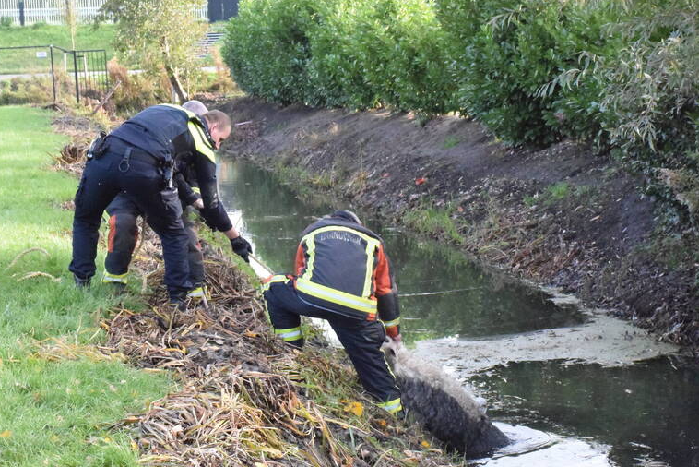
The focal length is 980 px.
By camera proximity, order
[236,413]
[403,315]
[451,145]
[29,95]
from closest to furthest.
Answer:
1. [236,413]
2. [403,315]
3. [451,145]
4. [29,95]

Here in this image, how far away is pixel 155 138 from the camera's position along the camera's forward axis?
23.7 ft

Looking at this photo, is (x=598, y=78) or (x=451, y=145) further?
(x=451, y=145)

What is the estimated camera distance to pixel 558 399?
816 cm

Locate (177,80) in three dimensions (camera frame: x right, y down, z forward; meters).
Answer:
(-6.24, -5.54, 35.24)

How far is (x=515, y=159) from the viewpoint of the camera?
51.0ft

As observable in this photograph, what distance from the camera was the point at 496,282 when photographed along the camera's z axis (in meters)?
12.2

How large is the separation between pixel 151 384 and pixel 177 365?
0.52 metres

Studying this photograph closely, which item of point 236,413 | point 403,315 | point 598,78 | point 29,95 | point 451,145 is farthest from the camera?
point 29,95

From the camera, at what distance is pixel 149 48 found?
34461 millimetres

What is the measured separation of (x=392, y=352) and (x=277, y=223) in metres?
9.42

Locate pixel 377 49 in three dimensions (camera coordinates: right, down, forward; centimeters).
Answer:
(60, -396, 2102)

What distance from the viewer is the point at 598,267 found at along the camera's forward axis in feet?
37.7

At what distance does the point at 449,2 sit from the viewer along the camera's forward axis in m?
16.0

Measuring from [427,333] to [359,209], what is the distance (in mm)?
7994

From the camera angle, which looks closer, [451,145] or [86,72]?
[451,145]

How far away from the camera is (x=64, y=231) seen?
33.1 ft

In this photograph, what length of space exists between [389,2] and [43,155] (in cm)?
855

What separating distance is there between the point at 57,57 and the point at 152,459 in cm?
4447

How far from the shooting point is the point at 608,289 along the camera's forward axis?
1094 centimetres

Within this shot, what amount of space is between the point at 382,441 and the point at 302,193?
14.3 meters

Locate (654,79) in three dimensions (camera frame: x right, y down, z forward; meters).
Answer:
(2.33, -1.18, 7.53)

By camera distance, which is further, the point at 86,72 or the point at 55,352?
the point at 86,72
